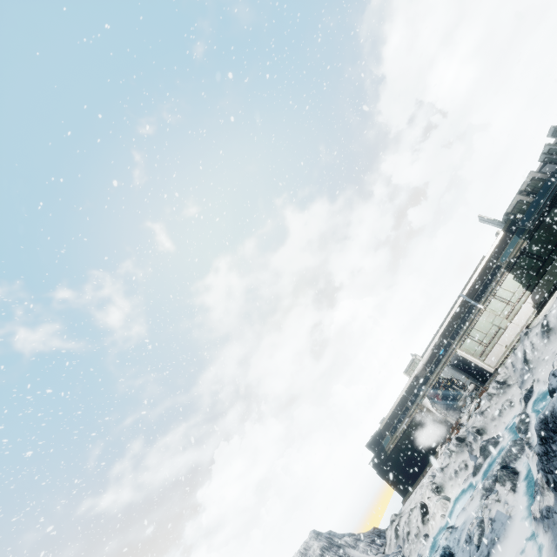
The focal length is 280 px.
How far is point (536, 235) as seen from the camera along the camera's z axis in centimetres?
1967

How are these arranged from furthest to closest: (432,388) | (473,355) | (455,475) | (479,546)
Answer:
(432,388)
(473,355)
(455,475)
(479,546)

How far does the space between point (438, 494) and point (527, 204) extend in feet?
72.1

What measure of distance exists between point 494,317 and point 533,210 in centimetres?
808

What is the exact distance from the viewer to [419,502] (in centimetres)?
2070

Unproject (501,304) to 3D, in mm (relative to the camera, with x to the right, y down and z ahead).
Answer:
(16683, 1919, 20812)

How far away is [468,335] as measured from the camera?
22031 mm

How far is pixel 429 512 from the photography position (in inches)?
730

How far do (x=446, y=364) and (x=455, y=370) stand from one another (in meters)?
0.87

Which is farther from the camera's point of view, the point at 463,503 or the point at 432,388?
the point at 432,388

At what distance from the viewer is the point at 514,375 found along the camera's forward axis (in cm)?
1834

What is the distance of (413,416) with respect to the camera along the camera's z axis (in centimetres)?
2441

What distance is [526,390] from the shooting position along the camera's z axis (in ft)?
52.0

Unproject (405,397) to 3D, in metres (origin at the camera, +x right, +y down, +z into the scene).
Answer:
(12.36, 11.60, 27.19)

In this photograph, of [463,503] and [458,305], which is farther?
[458,305]

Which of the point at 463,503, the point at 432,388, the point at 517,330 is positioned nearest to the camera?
the point at 463,503

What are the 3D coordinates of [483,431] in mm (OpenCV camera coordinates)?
(12994, 9683, 17656)

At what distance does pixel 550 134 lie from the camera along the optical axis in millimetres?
29609

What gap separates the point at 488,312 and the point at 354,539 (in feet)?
70.4

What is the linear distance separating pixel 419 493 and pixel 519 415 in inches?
468

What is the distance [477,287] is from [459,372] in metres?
7.29

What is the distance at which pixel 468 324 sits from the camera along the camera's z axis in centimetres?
2245

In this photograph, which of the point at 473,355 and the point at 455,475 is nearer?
the point at 455,475
